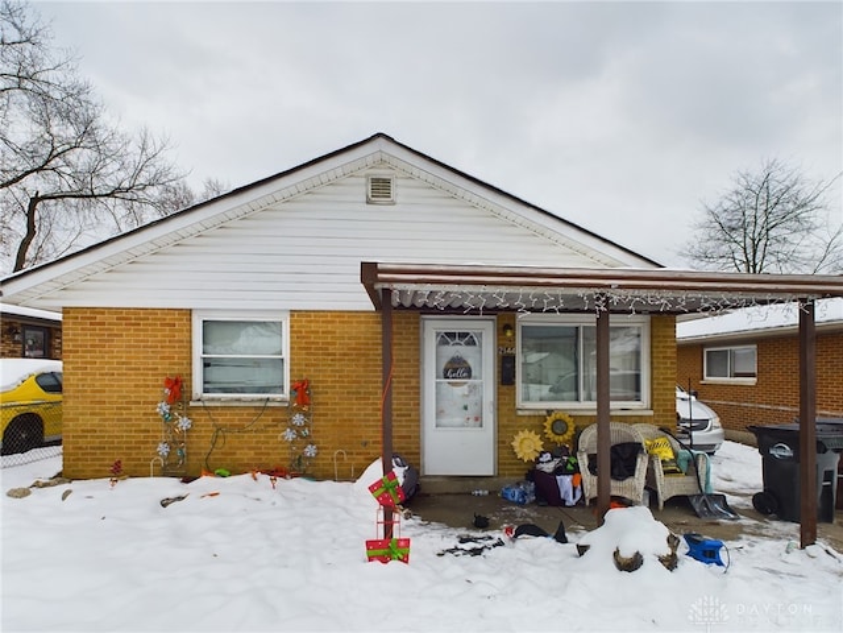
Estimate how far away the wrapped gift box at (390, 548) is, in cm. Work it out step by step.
Endpoints: (365, 550), (410, 550)
Physical size ≈ 40.4 cm
Apparent size = 410 − 365 = 45 px
Focal length ≈ 450 px
Depth = focal length × physical size / apparent size = 450 × 40.4 / 45 = 404.0 cm
